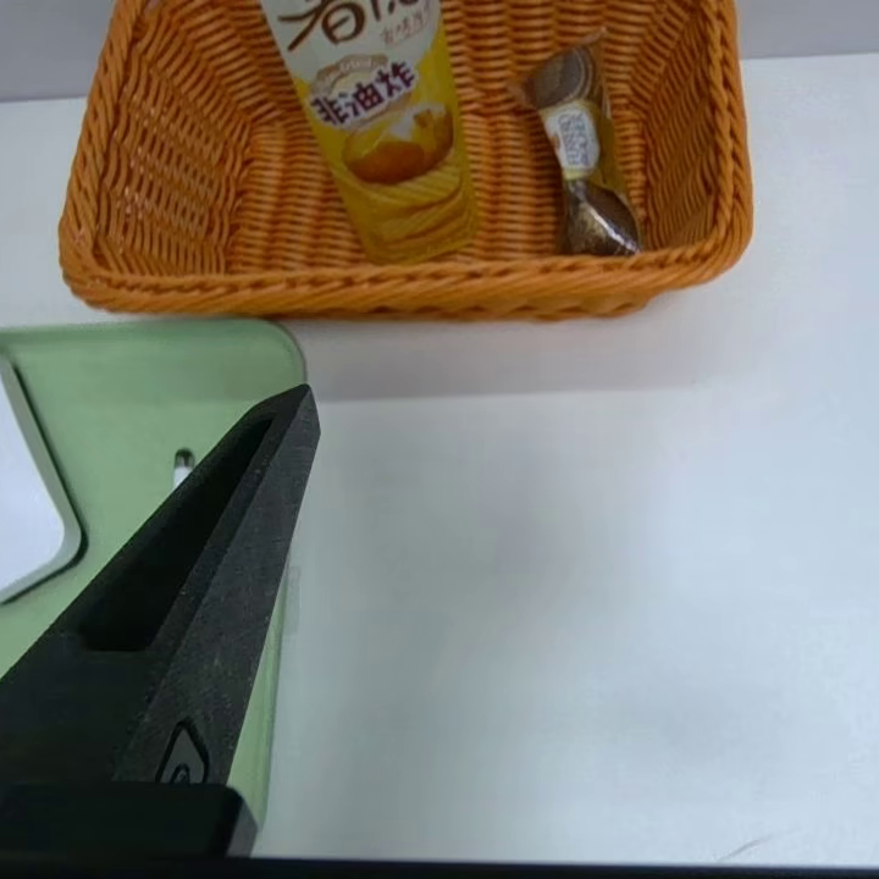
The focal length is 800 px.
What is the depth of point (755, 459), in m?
0.372
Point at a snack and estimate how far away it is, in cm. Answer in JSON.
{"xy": [365, 50], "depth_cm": 27.8}
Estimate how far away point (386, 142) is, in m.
0.320
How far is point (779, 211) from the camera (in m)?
0.419
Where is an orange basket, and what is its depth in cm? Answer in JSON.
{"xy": [202, 227], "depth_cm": 40.6}
